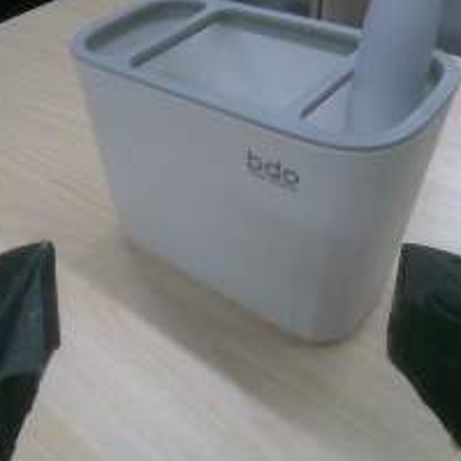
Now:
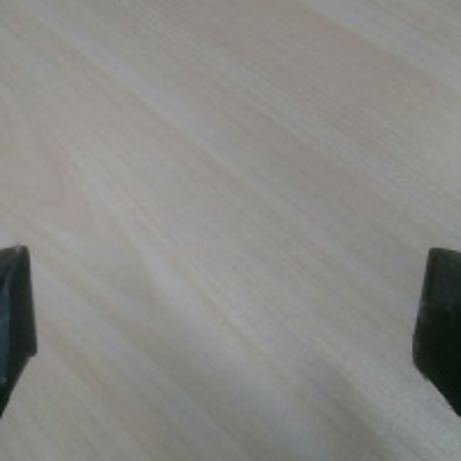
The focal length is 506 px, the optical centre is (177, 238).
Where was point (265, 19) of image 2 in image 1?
out of view
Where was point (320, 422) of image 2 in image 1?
out of view
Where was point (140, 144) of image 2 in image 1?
out of view
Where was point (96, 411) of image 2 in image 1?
out of view
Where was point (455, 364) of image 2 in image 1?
on the gripper
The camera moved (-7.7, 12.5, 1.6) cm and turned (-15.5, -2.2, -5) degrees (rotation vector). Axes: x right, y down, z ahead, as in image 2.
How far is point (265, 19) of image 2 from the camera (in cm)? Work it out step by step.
Match in image 1: out of view, so can't triangulate
Estimated depth ≈ 19.9 cm
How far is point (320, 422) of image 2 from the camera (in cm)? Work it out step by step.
Match in image 1: out of view, so can't triangulate
Estimated depth ≈ 12.6 cm
